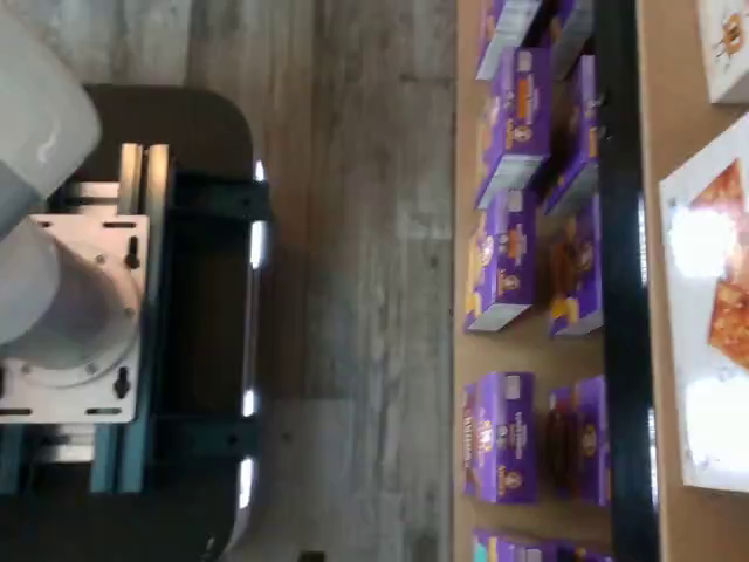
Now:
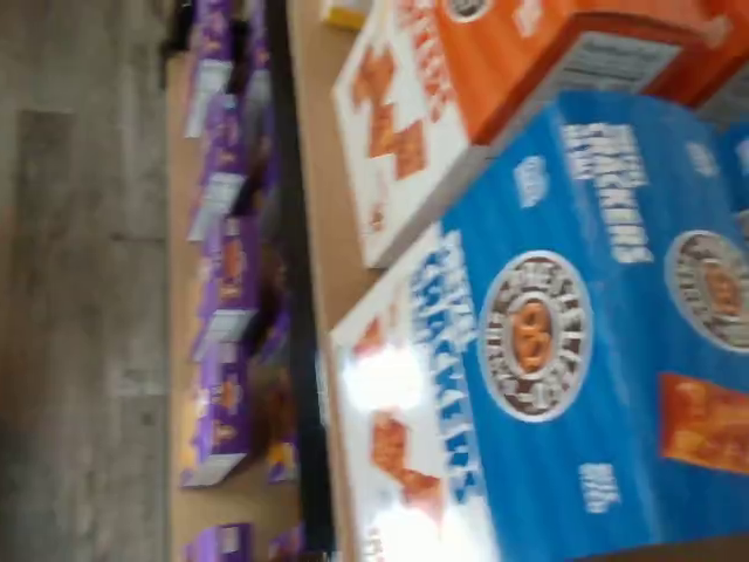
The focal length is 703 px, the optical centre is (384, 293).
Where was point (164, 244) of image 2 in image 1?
[451, 84]
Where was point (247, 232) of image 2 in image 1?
[540, 67]
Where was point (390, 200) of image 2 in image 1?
out of view
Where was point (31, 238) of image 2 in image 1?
[329, 81]
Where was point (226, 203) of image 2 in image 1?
[518, 34]
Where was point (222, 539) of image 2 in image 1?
[505, 385]
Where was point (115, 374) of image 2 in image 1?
[404, 216]
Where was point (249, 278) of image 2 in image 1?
[541, 119]
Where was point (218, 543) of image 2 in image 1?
[501, 389]
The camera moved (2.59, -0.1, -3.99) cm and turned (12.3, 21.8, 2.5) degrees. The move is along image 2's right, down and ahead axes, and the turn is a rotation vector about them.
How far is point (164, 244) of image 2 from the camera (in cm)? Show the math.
Match in image 1: (451, 84)
Lens distortion: small
Corrected for the turn = (451, 84) rotated by (-12.3, -21.8, -2.5) degrees = (173, 241)
Disparity in x = 173 - 164 = 9 px, too small to triangulate
Depth by eye ≈ 119.6 cm
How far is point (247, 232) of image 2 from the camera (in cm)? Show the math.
Match in image 1: (540, 67)
Lens distortion: small
Corrected for the turn = (540, 67) rotated by (-12.3, -21.8, -2.5) degrees = (261, 227)
Disparity in x = 261 - 247 = 14 px
Pixels from centre = 261 - 384 = -123 px
Depth = (focal length · move right - pixels from centre · move ahead) / disparity = (703 · 2.59 - (-123) · (-3.99)) / 14 = (1820.77 - 490.77) / 14 = 1330 / 14 = 95.0 cm
